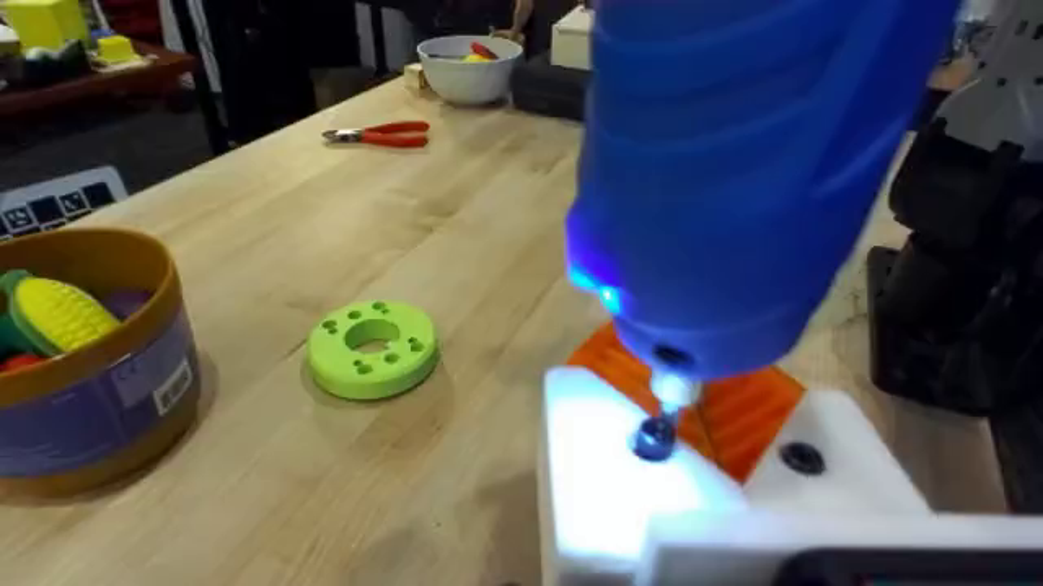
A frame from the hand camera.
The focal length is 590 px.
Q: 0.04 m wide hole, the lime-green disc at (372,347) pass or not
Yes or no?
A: no
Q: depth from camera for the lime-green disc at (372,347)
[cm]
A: 42.7 cm from the camera.
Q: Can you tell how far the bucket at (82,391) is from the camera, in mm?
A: Estimated at 289 mm.
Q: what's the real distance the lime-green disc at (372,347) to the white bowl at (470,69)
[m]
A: roughly 0.518 m
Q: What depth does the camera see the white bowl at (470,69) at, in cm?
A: Roughly 80.9 cm from the viewpoint.
